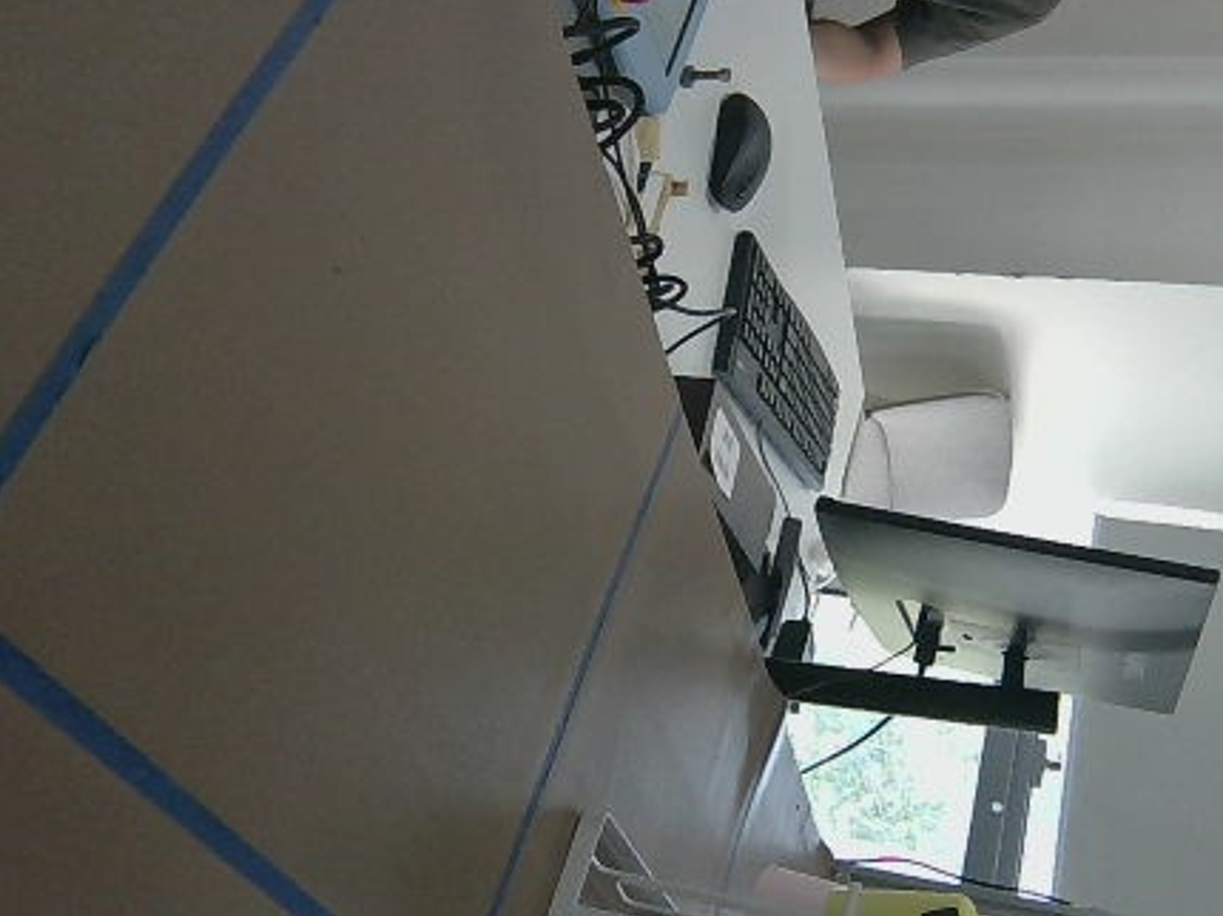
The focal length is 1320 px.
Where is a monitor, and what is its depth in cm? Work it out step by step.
Location: (1019, 613)
Opposite edges: (839, 579), (1197, 645)
Size in the image = sqrt((1197 - 839)**2 + (645 - 579)**2) = 364 px
Real size ~ 31.4 cm
Distance = focal length * real size / size in the image = 1320 * 31.4 / 364 = 113.9 cm
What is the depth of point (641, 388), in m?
0.784
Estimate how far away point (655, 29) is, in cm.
93.9
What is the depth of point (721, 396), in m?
1.050
